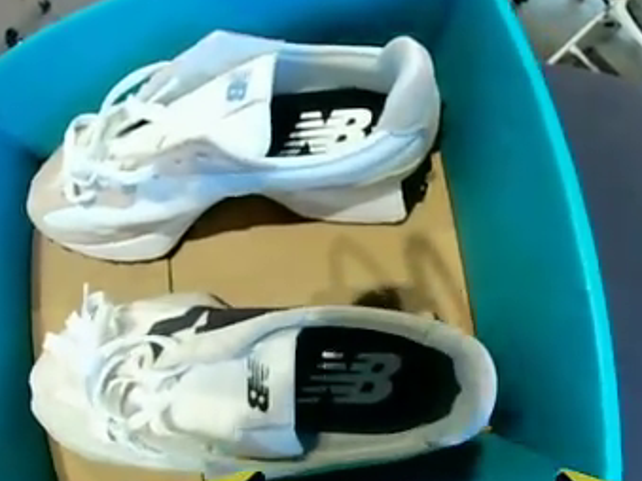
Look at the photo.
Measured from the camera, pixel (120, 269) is 28 centimetres away.
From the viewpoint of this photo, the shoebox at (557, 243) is 15 centimetres away.
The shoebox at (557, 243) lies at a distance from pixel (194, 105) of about 20 centimetres.
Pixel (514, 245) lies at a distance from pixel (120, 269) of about 27 centimetres.
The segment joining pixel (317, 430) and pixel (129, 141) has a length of 19 centimetres.
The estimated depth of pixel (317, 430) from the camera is 17 centimetres.
